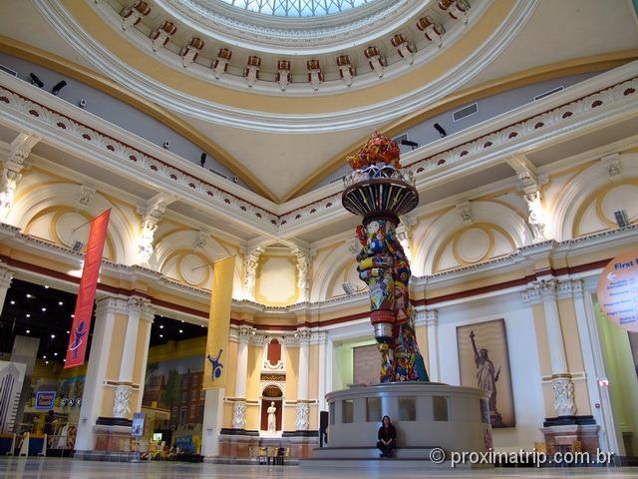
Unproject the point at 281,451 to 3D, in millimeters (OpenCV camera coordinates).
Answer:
(-1223, 6932, 17031)

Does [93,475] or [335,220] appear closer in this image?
[93,475]

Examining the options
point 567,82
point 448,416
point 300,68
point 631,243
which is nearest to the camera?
point 448,416

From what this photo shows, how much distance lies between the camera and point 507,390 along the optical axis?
14.4 metres

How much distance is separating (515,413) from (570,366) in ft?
6.78

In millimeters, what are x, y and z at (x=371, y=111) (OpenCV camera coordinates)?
(1952, -4777, 19406)

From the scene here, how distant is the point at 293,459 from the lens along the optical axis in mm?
17047

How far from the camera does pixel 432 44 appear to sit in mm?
17859

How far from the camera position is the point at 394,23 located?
707 inches

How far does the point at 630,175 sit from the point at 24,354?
79.4 feet

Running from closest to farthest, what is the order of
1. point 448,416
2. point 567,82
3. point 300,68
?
point 448,416, point 567,82, point 300,68

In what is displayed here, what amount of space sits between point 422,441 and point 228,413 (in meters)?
10.6

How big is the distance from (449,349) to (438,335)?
1.87ft

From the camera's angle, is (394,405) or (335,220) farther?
(335,220)

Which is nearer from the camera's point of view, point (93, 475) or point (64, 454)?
point (93, 475)

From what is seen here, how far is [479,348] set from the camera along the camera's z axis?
1532 cm

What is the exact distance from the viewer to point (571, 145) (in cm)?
1430

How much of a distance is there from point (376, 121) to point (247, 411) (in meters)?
11.5

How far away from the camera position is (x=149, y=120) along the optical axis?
1842 cm

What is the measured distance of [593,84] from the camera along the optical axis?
1374cm

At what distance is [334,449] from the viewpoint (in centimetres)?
952

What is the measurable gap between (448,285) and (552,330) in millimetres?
3608

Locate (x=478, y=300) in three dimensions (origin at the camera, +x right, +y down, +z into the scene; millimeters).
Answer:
(4807, 1854, 15734)
